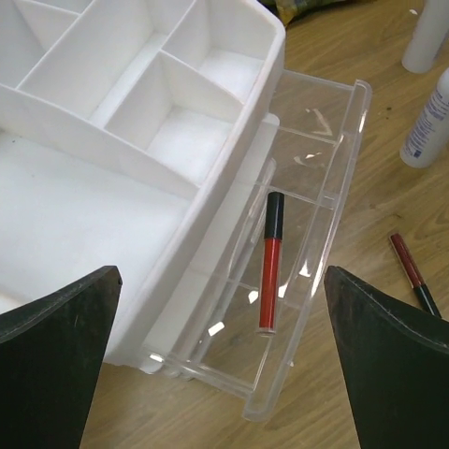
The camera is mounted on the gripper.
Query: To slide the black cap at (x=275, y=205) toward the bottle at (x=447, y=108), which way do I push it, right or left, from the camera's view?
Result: right
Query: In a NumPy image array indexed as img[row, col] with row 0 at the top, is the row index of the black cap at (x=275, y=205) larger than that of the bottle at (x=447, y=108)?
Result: yes
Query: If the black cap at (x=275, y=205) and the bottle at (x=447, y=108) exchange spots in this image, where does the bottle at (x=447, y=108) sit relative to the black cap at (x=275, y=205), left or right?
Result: left
